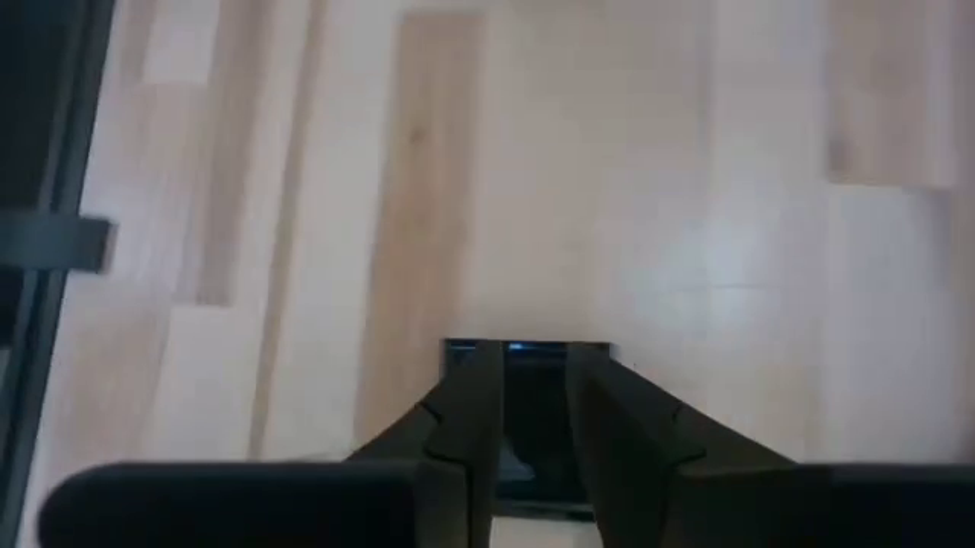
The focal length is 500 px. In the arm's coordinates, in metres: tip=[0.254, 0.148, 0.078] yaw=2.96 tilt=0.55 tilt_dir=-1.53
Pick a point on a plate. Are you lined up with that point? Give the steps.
Plate: at (526, 363)
Spot straight below the gripper: (545, 365)
Error right in the image ≈ -0.007 m
Error up in the image ≈ 0.001 m
Image right, in the arm's axes = (cos(yaw), sin(yaw)) = (cos(2.96), sin(2.96)) = (-0.984, 0.181)
Image up, in the arm's axes = (-sin(yaw), cos(yaw)) = (-0.181, -0.984)
Move = error right × image right + error up × image up = -0.007 × (-0.984, 0.181) + 0.001 × (-0.181, -0.984) = (0.007, -0.002) m
Target = tip + move = (0.254, 0.148) + (0.007, -0.002) = (0.261, 0.146) m
Distance to move = √(0.007² + (-0.002)²) = 0.007 m
Lined up (within 0.02 m)? 0.007 < 0.02, so yes
